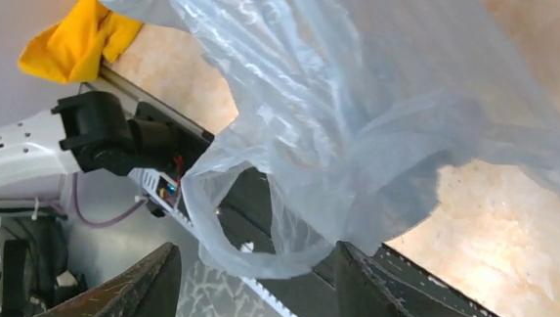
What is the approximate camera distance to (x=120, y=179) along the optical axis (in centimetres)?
67.3

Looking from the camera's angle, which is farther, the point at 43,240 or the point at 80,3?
the point at 43,240

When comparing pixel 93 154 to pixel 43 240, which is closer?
pixel 93 154

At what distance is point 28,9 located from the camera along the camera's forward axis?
2.213 ft

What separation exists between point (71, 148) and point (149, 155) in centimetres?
9.8

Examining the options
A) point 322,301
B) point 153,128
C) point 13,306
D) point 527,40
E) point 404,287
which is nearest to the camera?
point 404,287

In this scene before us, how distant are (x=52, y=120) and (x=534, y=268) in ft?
1.56

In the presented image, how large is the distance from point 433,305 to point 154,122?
51.4cm

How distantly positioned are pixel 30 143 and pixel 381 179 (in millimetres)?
416

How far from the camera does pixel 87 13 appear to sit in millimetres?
660

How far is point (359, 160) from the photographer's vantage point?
0.523ft

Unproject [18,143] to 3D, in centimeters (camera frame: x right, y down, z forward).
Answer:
(-27.8, -1.6, 44.0)

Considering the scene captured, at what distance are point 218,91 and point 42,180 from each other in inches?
18.33

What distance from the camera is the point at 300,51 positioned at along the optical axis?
16.7 centimetres

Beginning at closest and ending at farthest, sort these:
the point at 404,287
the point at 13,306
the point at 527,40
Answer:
the point at 404,287, the point at 527,40, the point at 13,306

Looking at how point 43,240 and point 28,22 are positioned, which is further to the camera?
point 43,240

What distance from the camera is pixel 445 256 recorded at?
13.58 inches

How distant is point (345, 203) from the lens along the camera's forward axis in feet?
0.52

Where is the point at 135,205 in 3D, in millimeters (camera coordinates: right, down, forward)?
(-218, 72, 625)

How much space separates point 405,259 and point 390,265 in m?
0.01

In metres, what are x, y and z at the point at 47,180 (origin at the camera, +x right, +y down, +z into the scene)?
(-0.444, 0.042, 0.789)

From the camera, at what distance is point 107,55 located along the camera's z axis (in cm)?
68.5

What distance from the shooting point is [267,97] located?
0.579 ft
